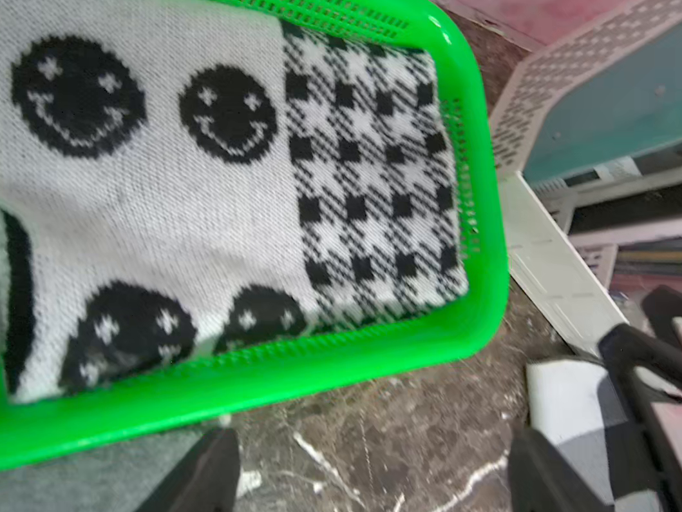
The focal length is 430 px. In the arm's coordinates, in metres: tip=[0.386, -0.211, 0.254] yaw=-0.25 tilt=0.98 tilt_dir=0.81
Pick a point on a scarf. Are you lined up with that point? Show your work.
Scarf: at (170, 181)
Spot straight below the gripper: (196, 406)
Offset right in the picture ≈ -0.021 m
Offset up in the picture ≈ 0.114 m
Picture right, in the arm's axes = (cos(yaw), sin(yaw)) = (cos(-0.25), sin(-0.25)) = (0.969, -0.247)
Picture up, in the arm's axes = (-sin(yaw), cos(yaw)) = (0.247, 0.969)
Move = offset right × picture right + offset up × picture up = -0.021 × (0.969, -0.247) + 0.114 × (0.247, 0.969) = (0.008, 0.116) m
Goal = tip + move = (0.386, -0.211) + (0.008, 0.116) = (0.394, -0.095) m
Distance to move = √(0.008² + 0.116²) = 0.116 m
Lined up (within 0.02 m)? 0.116 ≥ 0.02, so no
